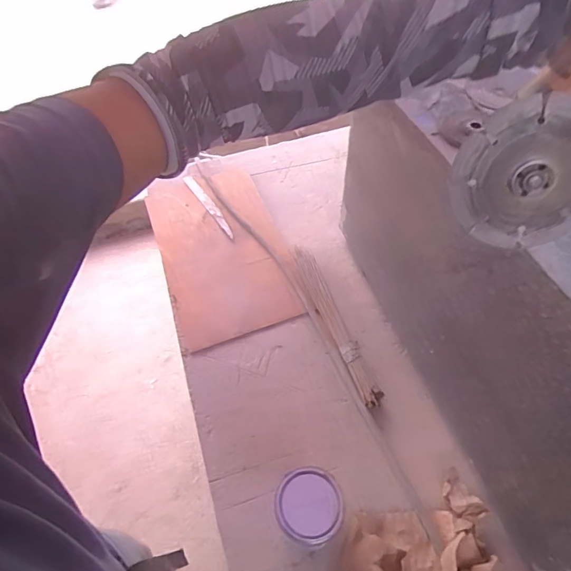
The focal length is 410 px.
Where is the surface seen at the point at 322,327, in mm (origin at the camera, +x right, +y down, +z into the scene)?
(80, 93, 907)

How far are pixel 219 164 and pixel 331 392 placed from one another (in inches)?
31.35

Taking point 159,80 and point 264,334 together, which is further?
point 264,334

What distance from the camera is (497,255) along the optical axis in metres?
0.49

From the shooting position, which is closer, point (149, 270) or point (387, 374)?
point (387, 374)

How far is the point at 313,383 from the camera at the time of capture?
82.9 cm

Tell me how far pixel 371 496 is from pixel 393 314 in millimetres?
363

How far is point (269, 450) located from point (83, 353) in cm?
135.7

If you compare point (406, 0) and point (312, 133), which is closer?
point (406, 0)

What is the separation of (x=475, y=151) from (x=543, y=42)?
73 mm

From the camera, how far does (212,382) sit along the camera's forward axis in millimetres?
840

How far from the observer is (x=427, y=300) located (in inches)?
28.02

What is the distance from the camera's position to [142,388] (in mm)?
1687

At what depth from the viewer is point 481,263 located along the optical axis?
52.3 centimetres

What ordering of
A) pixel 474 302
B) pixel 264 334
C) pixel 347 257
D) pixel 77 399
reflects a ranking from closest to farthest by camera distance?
pixel 474 302, pixel 264 334, pixel 347 257, pixel 77 399

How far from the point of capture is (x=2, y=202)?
0.657 feet

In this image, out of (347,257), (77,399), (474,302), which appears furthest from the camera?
(77,399)

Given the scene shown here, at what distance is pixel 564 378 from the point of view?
444 millimetres

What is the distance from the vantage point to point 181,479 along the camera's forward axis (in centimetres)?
147.6

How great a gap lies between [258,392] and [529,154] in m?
0.66

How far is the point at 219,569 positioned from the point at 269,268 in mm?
1011

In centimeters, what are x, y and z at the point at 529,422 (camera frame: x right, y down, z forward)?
(31.0, 17.4, 52.6)

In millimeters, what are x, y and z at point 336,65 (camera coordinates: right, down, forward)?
(34, -144, 270)
